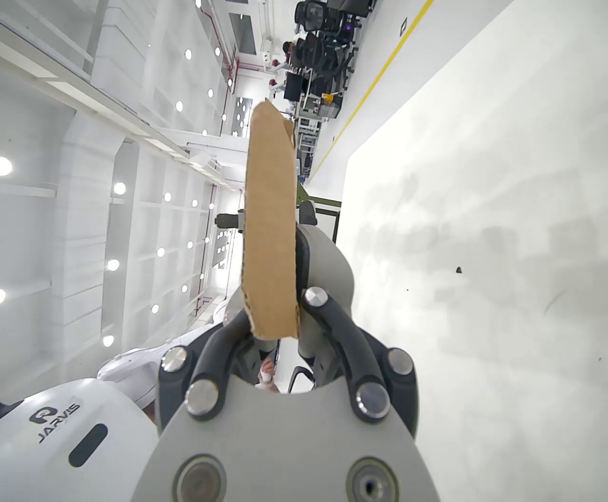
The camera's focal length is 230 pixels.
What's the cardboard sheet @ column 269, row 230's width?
Probably around 1.8 cm.
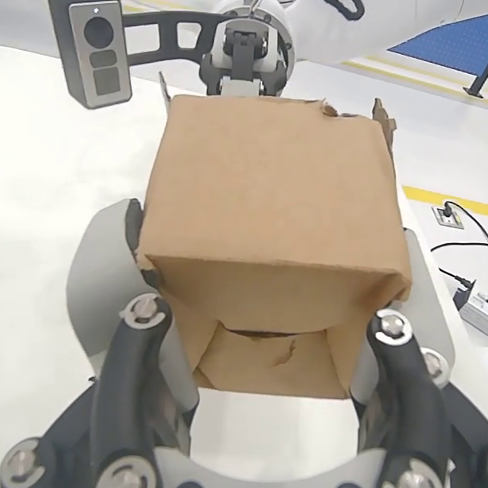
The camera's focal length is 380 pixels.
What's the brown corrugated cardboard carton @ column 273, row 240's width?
Probably around 6.7 cm.
